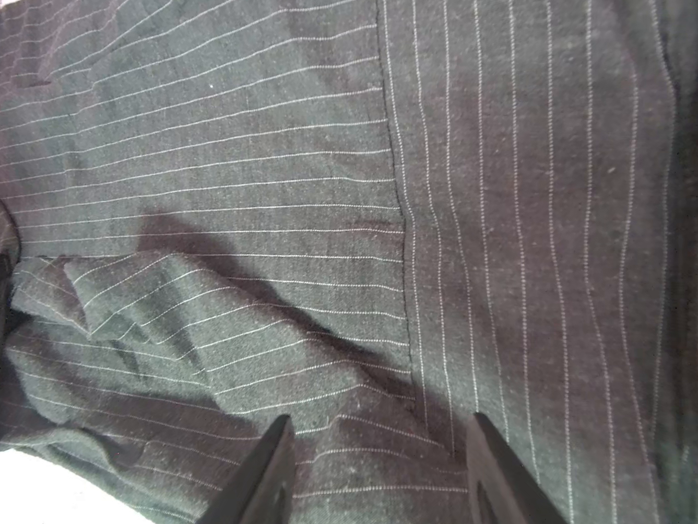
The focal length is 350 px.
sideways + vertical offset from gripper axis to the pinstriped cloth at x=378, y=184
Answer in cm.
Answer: right 0.1 and up 3.6
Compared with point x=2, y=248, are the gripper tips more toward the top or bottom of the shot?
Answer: Bottom.
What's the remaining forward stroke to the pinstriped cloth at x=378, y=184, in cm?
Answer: 8.9
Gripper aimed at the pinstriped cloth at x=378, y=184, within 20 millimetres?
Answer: No.
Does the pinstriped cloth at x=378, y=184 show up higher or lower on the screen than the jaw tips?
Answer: Higher.
